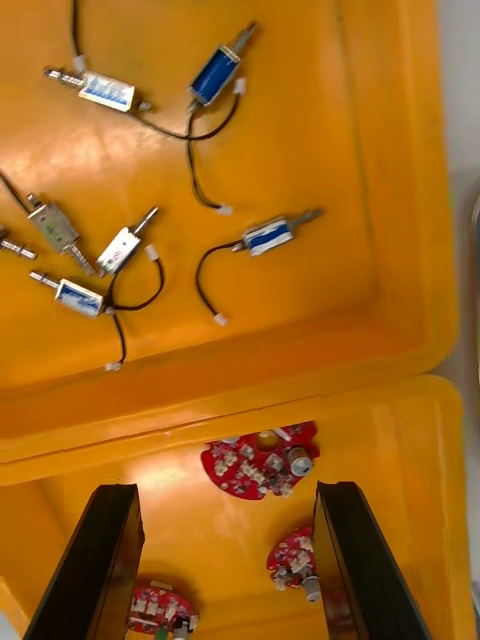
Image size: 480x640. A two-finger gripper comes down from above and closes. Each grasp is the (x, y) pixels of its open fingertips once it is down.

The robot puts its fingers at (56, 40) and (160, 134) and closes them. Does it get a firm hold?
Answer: Yes

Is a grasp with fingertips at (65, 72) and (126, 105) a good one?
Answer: No

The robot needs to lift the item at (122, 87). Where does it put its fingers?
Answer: [[93, 123], [110, 57]]

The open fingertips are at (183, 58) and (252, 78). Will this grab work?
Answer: Yes

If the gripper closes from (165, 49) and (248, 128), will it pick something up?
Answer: Yes

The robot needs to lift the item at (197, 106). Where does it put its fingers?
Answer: [[196, 46], [245, 96]]

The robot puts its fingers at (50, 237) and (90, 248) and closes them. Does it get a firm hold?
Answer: No

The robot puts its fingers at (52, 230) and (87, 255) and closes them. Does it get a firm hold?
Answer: No

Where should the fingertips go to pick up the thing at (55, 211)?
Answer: [[40, 244], [79, 209]]

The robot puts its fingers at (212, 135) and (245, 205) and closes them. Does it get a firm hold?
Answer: No

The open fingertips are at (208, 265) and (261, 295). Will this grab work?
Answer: No

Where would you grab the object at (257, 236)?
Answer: [[264, 202], [287, 256]]

